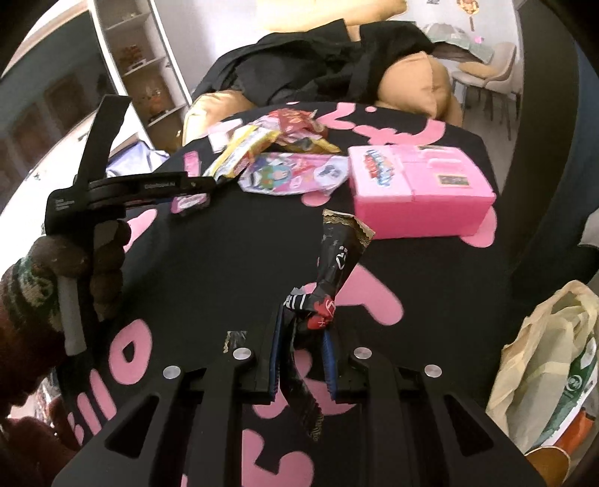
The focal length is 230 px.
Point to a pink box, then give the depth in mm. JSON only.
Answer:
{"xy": [415, 187], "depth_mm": 136}

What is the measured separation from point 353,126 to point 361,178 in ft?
0.725

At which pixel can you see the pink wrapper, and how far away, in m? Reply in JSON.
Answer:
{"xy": [187, 204], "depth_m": 0.229}

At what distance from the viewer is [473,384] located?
0.091 metres

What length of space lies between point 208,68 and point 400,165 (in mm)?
2332

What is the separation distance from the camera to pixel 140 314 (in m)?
0.167

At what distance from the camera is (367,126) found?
0.308 metres

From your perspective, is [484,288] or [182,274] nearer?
[484,288]

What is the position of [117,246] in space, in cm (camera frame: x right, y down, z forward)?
(-15.1, -0.5, 14.8)

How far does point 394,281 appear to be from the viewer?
14.7 centimetres

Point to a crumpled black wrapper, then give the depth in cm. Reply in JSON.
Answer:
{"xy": [333, 262], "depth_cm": 10.4}

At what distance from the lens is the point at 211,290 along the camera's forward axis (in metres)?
0.170

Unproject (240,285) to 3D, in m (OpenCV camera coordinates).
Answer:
(-0.045, 0.024, 0.169)

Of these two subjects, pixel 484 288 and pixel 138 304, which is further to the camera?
pixel 138 304

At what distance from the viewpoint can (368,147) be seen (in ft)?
0.577

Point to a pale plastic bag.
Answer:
[554, 367]

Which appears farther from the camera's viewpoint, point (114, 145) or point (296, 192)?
point (114, 145)

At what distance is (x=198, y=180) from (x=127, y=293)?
0.137 metres

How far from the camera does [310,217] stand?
0.656 feet

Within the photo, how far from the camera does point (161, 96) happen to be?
128.7 centimetres

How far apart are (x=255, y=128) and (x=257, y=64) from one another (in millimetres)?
365
